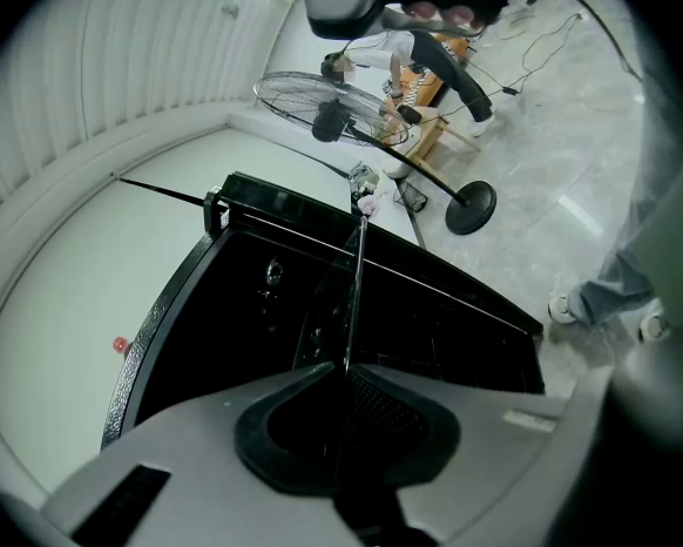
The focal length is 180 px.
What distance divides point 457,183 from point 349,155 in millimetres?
1520

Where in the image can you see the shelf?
[356,282]

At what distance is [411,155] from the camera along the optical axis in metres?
1.184

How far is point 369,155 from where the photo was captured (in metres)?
2.350

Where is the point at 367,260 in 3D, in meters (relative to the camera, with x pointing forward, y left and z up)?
(0.266, -0.040, 0.021)

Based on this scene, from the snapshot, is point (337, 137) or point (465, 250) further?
point (465, 250)

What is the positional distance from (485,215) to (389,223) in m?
0.705

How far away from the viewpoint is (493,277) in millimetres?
794

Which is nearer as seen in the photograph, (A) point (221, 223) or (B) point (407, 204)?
(A) point (221, 223)

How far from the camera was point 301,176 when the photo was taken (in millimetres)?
1665

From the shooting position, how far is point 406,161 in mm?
899

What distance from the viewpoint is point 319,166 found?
2099mm

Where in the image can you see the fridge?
[262, 319]

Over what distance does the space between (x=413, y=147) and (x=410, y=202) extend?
63.0 cm

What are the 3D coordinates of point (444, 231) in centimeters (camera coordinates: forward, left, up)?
(125.4, -79.4, 32.4)

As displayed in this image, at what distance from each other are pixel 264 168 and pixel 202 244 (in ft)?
5.672

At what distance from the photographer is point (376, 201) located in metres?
1.758

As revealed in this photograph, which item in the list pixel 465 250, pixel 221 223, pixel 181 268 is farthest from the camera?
pixel 465 250

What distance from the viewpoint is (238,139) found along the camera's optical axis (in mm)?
1728
